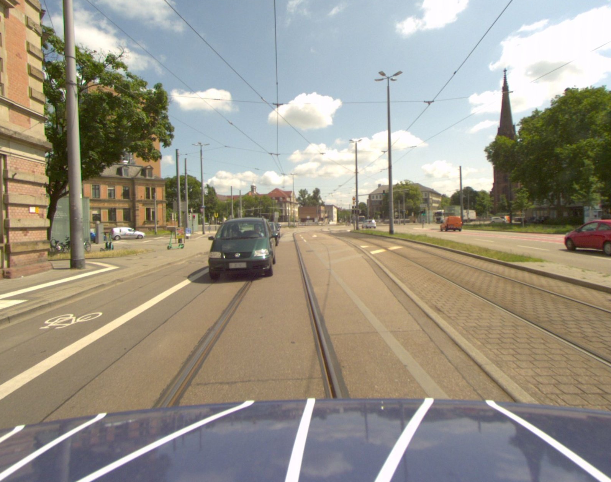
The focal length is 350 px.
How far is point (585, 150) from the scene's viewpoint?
138 feet

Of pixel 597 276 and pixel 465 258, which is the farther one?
pixel 465 258

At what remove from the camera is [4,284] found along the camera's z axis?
955cm

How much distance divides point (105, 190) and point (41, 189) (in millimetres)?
61464

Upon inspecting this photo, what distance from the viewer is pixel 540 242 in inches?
800

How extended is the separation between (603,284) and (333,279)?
5.94 meters

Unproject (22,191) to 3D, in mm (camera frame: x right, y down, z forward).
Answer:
(-8155, -1444, 10183)

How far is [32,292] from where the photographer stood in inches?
338

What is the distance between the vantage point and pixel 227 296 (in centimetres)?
816

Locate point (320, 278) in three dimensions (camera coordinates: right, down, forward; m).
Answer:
(0.47, 1.08, 10.17)

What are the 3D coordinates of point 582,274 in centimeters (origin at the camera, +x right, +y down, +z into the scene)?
(672, 80, 834)

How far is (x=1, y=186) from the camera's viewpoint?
31.3 ft

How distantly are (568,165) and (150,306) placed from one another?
176ft

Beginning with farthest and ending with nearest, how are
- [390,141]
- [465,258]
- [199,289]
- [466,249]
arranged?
[390,141]
[466,249]
[465,258]
[199,289]

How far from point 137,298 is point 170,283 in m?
2.00

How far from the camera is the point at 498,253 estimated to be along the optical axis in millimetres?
13952

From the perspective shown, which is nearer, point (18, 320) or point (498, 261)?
point (18, 320)

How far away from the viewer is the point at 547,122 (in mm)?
49912

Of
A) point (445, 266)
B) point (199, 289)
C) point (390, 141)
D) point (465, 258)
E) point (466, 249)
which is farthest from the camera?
point (390, 141)

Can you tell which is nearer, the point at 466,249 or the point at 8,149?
the point at 8,149

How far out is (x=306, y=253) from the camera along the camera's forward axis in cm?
1811

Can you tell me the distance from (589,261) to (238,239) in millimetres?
12030

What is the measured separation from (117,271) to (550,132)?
212 ft
